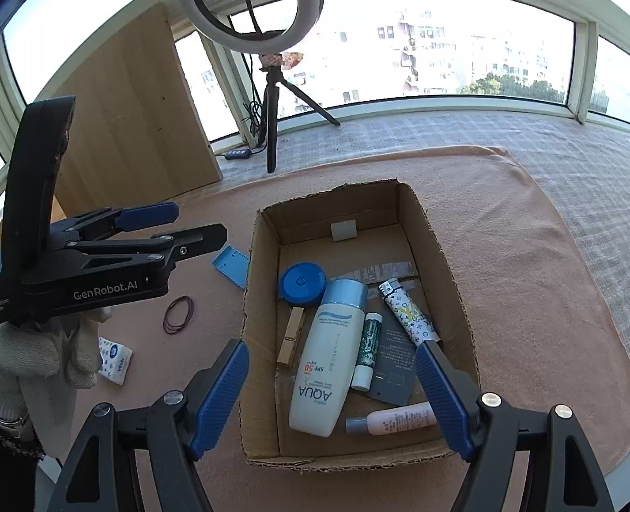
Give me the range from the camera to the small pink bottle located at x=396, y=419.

Roughly 0.173 m.

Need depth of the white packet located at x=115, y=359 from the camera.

Roughly 0.273 m.

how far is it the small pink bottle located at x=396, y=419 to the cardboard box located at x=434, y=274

Roughly 0.130 m.

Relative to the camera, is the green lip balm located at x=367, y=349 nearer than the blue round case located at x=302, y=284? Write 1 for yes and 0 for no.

1

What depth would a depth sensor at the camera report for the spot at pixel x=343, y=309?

Roughly 0.236 m.

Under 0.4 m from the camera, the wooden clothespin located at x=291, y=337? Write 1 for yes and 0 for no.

1

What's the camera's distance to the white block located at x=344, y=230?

Roughly 0.316 m.

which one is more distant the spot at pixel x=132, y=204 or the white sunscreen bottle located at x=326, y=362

The spot at pixel x=132, y=204.

